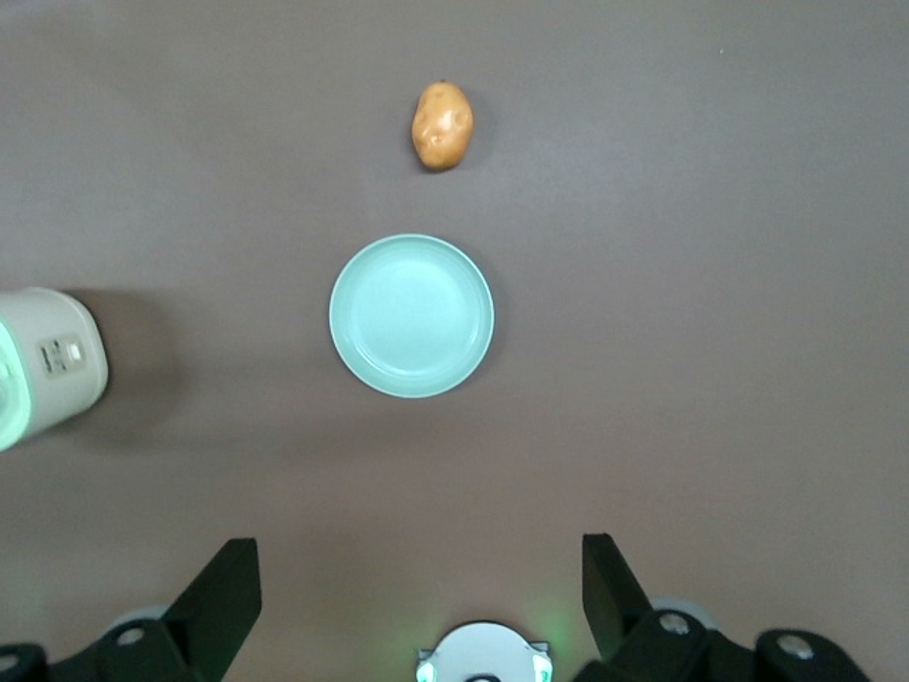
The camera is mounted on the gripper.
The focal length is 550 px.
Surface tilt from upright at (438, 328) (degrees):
90
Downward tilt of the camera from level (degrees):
80
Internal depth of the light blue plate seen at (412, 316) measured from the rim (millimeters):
16
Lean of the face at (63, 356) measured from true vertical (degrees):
2
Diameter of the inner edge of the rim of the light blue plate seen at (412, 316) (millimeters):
183
